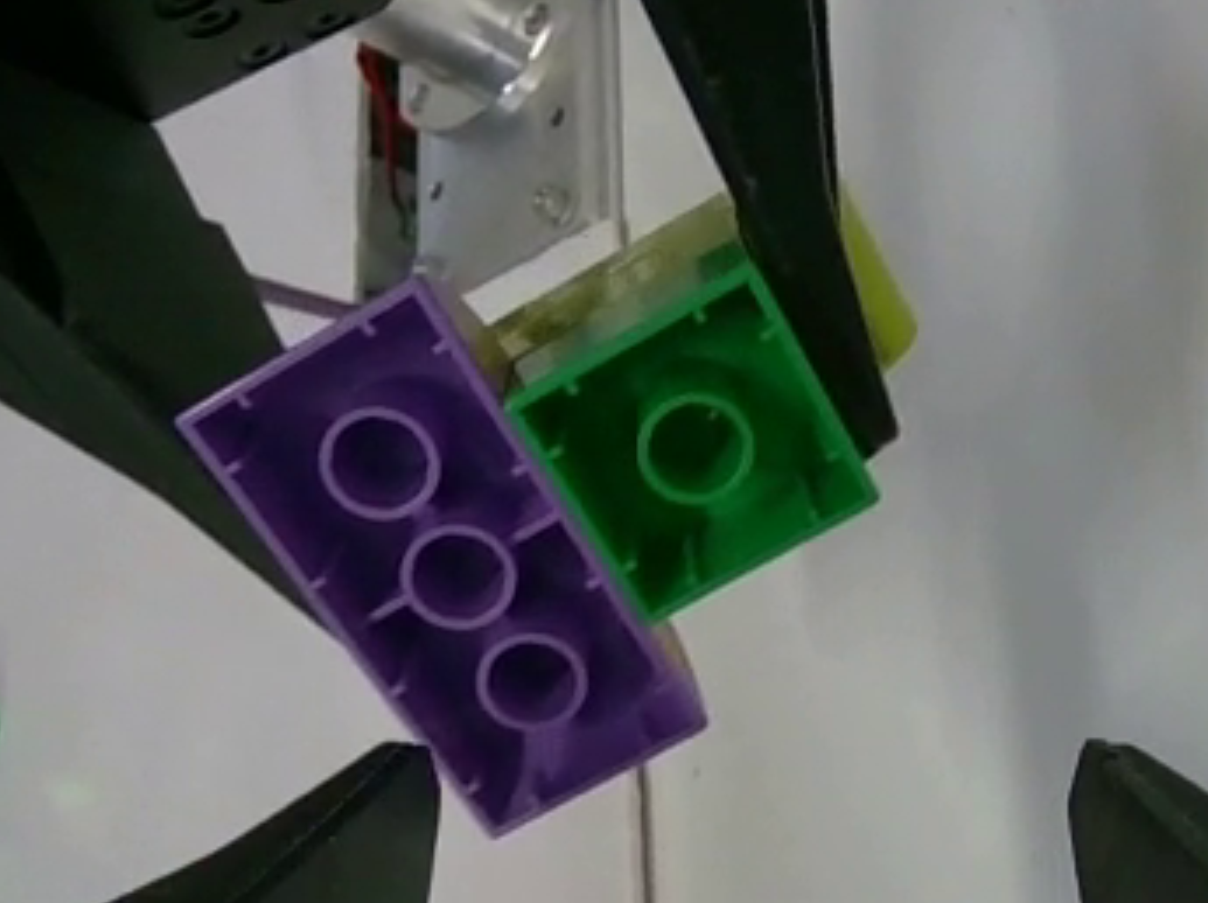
Q: If the camera rolled a full turn around its lens axis, which side of the image would the purple brick at <372, 456> be on, left or right?
A: Left.
Q: In a horizontally flipped copy of this photo, which side of the square green brick at <691, 432> would the purple brick at <372, 456> be on: left or right?
A: Right.
